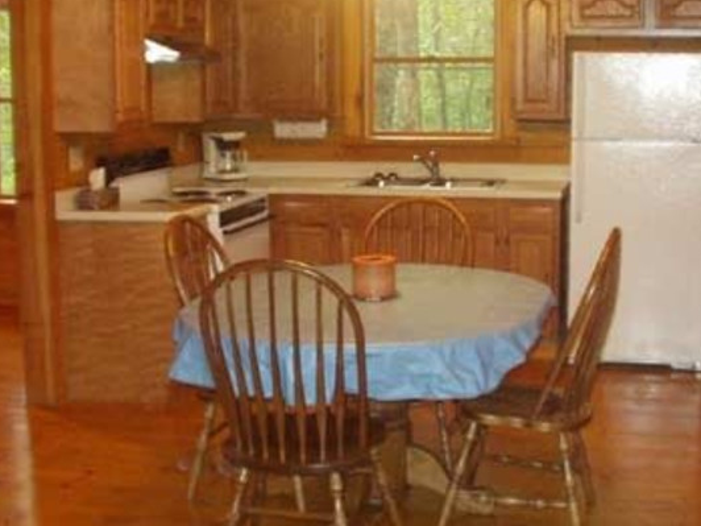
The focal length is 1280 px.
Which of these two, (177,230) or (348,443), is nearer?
(348,443)

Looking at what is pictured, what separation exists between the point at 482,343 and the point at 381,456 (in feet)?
2.31

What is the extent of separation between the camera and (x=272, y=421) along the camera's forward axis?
3.49 m

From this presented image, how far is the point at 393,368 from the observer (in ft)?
11.0

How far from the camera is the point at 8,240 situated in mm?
7678

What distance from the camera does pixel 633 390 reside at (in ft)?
18.5

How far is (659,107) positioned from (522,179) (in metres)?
0.97

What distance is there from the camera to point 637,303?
237 inches

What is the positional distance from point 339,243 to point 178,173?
0.93 m

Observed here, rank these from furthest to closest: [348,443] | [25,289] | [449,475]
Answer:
[25,289], [449,475], [348,443]

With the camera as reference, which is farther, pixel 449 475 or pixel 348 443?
pixel 449 475

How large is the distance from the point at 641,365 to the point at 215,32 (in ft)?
8.80

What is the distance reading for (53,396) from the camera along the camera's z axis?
17.8 ft

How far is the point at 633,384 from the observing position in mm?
5766

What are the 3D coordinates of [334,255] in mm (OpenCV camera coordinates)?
(-83, -40, 6425)

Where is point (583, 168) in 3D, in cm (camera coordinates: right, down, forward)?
(108, -44, 596)

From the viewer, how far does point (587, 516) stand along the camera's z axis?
4.01m

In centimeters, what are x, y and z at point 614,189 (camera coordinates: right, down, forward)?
(122, -34, 595)

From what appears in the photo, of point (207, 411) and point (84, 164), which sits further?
point (84, 164)

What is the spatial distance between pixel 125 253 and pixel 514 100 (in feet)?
7.36

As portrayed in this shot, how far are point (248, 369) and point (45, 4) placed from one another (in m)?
2.50

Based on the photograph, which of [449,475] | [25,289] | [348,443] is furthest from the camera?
[25,289]

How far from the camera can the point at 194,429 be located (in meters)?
5.05
